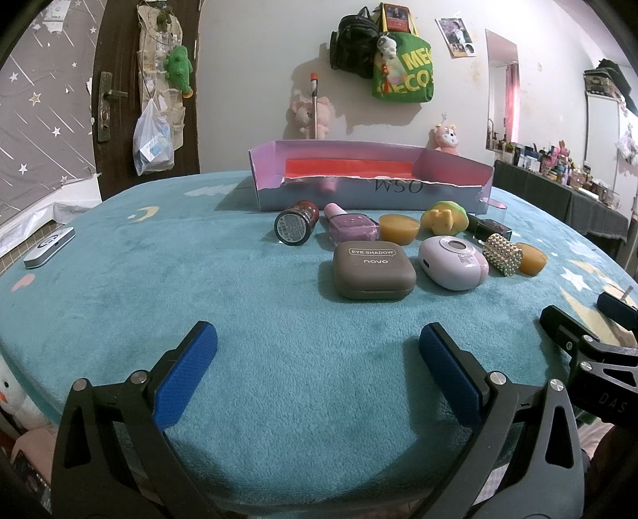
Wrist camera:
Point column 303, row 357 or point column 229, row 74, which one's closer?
point column 303, row 357
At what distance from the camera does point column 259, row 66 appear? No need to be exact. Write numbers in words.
one hundred one centimetres
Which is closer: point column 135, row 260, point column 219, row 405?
point column 219, row 405
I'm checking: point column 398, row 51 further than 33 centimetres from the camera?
yes
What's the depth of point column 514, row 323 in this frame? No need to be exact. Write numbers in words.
eleven centimetres
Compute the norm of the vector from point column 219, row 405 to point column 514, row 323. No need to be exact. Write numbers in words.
sixteen centimetres
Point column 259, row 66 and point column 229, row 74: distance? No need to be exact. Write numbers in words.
eighteen centimetres
